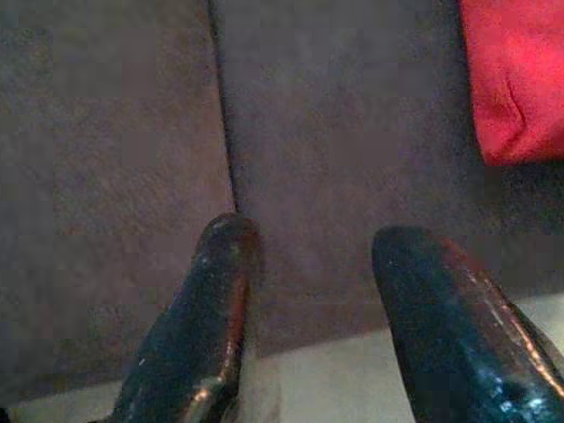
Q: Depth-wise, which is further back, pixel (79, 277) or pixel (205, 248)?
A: Pixel (79, 277)
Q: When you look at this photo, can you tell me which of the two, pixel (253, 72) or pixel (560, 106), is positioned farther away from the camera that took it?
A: Pixel (253, 72)
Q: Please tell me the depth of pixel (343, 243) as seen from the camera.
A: 25.2 cm
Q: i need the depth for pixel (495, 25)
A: 22.2 cm
